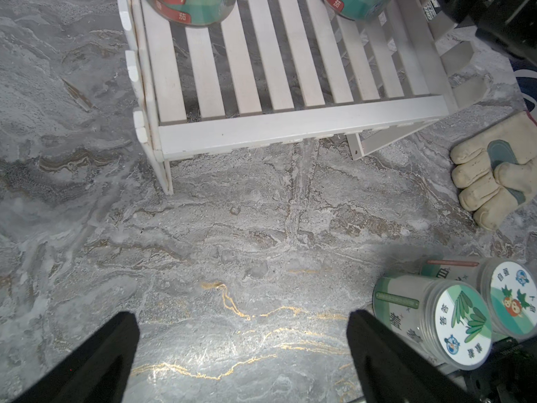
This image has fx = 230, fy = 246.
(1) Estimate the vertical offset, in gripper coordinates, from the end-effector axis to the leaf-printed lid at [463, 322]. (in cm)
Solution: 14.1 centimetres down.
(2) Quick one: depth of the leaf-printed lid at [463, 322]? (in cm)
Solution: 25.0 centimetres.
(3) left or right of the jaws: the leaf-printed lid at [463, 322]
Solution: Right.
